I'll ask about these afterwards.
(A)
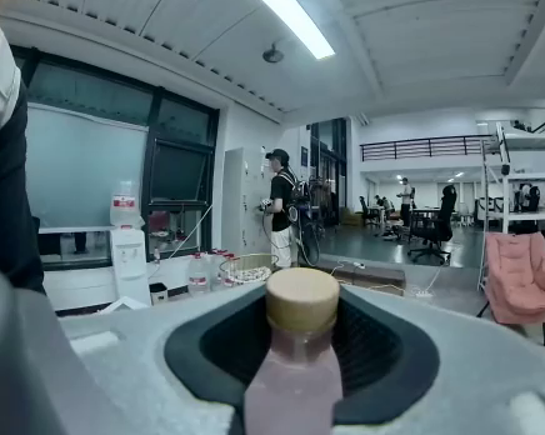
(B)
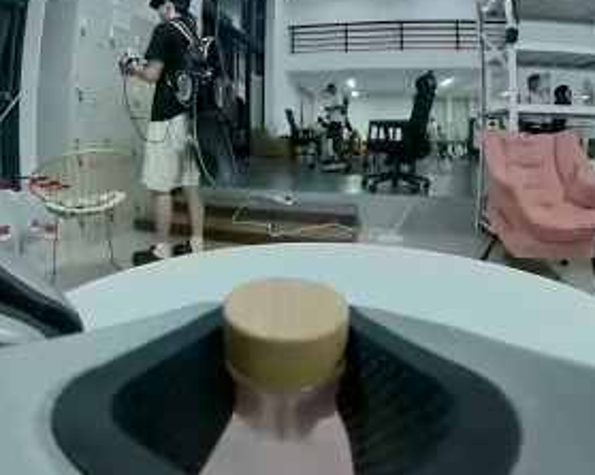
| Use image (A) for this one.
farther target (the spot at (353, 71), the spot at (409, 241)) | The spot at (409, 241). |
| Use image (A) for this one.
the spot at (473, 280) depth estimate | 5ft. |
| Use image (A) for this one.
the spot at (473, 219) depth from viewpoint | 13ft. |
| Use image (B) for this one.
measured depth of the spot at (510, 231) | 5ft. |
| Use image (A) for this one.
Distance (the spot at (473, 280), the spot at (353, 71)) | 10ft. |
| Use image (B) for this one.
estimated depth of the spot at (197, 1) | 11ft. |
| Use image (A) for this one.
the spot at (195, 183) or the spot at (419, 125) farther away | The spot at (419, 125). |
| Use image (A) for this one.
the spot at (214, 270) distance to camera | 8ft. |
